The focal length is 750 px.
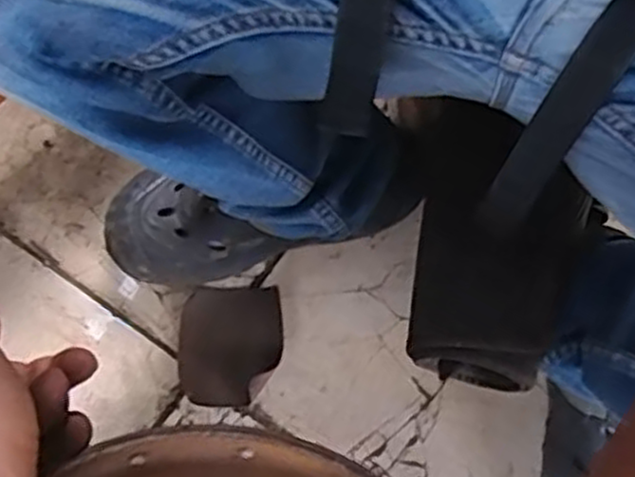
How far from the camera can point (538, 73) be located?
382 mm

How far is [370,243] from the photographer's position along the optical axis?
683 millimetres

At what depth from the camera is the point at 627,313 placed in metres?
0.483

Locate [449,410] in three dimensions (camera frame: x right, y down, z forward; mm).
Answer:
(111, 143, 635)

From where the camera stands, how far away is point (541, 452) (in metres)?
0.615

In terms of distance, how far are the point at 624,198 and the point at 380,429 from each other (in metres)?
0.324

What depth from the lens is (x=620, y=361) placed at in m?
0.468

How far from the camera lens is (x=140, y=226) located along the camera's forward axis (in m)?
0.639

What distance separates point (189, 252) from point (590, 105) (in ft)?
1.246

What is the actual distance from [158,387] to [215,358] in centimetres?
5.7

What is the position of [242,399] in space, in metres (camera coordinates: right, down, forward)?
(-0.062, 0.133, 0.634)

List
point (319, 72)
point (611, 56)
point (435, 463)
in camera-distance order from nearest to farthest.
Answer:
point (611, 56) < point (319, 72) < point (435, 463)

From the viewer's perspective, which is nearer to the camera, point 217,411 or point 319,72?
point 319,72

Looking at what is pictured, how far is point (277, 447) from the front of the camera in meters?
0.321

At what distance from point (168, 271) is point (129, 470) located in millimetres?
330

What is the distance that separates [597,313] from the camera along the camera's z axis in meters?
0.524

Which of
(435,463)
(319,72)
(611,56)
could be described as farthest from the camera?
(435,463)

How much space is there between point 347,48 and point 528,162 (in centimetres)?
11.6

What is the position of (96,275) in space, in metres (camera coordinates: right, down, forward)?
(-0.199, 0.033, 0.685)

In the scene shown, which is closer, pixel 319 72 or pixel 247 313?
pixel 319 72

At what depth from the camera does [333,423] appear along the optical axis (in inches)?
25.08

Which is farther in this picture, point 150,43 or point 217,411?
point 217,411

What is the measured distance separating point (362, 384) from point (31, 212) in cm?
34.4
